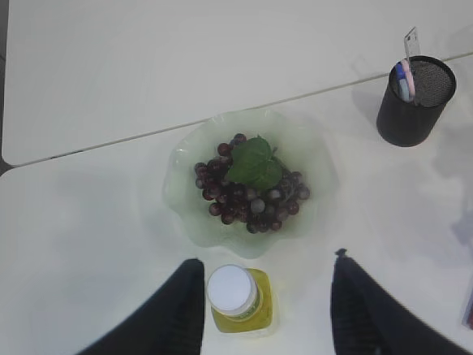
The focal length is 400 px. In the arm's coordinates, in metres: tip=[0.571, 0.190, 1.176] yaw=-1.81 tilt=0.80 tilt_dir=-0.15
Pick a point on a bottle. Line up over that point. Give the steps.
Bottle: pixel (239, 300)
Where the gripper would land: (289, 347)
Gap right in the image ≈ -0.037 m
Gap up in the image ≈ 0.027 m
Image right, in the arm's axes = (cos(yaw), sin(yaw)) = (cos(-1.81), sin(-1.81)) = (-0.237, -0.972)
Image up, in the arm's axes = (-sin(yaw), cos(yaw)) = (0.972, -0.237)
Move = gap right * image right + gap up * image up = -0.037 * (-0.237, -0.972) + 0.027 * (0.972, -0.237) = (0.035, 0.030) m
Target = tip + move = (0.571, 0.190) + (0.035, 0.030) = (0.606, 0.220) m
Length of the move = sqrt(0.035^2 + 0.030^2) = 0.046 m
Lined up to begin with (within 0.02 m)? 0.046 >= 0.02, so no
